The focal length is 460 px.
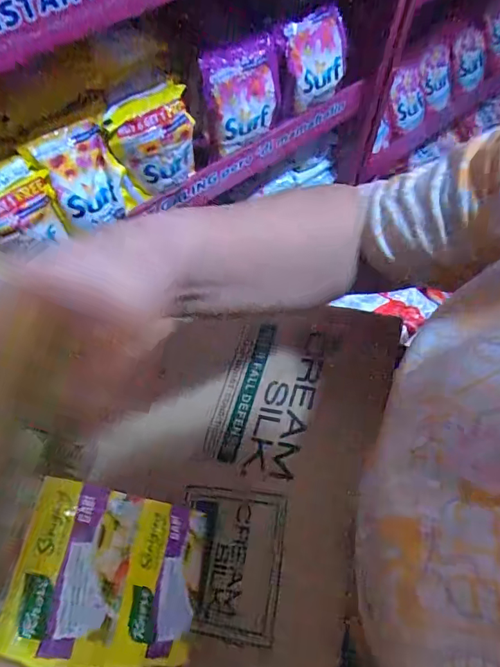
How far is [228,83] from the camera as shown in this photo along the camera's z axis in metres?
0.47

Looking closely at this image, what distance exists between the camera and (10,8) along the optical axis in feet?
0.97

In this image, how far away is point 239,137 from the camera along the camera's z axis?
0.52 meters

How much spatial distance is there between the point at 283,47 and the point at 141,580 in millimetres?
517

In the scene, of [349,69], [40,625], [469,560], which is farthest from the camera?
[349,69]

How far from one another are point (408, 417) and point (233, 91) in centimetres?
39.1

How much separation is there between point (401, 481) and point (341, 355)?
17.5 cm

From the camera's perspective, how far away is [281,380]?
43.4cm

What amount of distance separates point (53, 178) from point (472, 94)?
0.85m

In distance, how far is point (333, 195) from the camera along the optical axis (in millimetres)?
332

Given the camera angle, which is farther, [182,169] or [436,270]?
[182,169]

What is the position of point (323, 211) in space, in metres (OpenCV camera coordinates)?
(0.051, -0.085, 0.319)

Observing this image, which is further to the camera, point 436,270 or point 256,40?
point 256,40

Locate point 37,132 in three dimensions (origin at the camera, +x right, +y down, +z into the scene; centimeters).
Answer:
(-19.2, -18.2, 41.6)

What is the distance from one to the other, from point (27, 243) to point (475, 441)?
408 mm

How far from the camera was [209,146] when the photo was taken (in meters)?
0.53

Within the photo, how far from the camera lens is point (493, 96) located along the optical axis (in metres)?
0.96

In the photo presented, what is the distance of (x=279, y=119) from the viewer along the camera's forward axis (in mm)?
551

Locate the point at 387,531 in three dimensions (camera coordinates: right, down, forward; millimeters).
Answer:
(72, 103, 239)

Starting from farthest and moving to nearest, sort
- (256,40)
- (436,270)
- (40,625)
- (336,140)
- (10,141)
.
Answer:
1. (336,140)
2. (256,40)
3. (10,141)
4. (436,270)
5. (40,625)

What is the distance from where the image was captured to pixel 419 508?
0.23m

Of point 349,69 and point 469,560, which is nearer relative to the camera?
point 469,560

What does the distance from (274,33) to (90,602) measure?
0.53m
